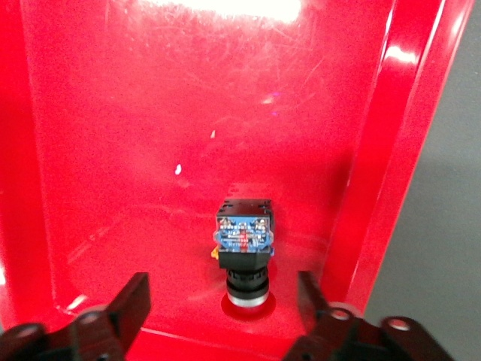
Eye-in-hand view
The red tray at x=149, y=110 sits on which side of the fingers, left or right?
Left.
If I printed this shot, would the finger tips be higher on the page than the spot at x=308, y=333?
Yes.
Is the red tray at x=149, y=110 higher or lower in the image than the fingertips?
Higher.
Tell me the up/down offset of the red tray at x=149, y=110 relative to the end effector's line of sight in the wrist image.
107 millimetres up.
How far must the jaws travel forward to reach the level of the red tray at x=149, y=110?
34 millimetres.
